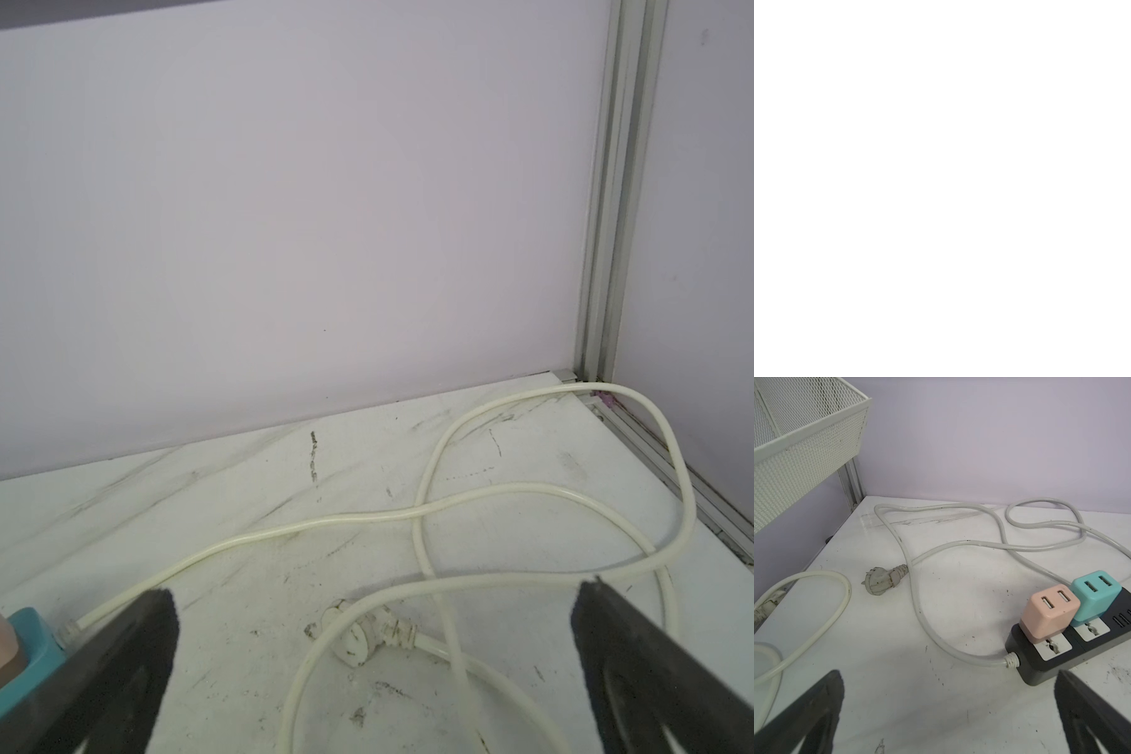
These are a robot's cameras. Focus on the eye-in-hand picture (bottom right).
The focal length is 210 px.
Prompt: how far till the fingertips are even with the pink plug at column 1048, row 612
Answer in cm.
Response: approximately 8.0cm

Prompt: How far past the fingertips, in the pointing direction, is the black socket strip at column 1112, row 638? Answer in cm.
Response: approximately 9.5cm

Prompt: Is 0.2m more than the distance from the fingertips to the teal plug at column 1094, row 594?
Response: yes

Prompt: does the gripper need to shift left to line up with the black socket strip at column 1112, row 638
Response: no

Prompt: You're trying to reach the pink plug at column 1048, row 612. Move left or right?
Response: right

